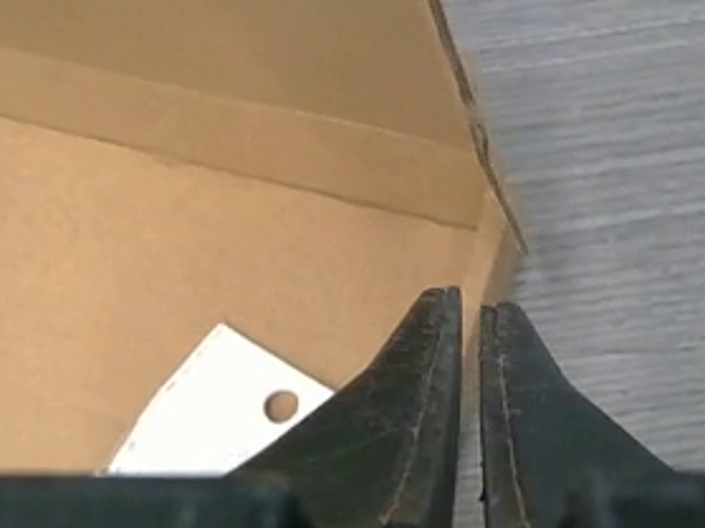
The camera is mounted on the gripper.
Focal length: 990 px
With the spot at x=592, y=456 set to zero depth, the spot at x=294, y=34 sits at 3.7 in.
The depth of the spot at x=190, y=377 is 9.1 in.
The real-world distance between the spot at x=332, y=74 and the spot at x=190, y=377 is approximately 3.1 in.
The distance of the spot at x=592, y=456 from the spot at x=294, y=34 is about 4.5 in.
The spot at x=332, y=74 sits 7.6 in from the camera.
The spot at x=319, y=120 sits 8.6 in from the camera.
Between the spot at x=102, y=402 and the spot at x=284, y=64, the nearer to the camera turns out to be the spot at x=284, y=64.
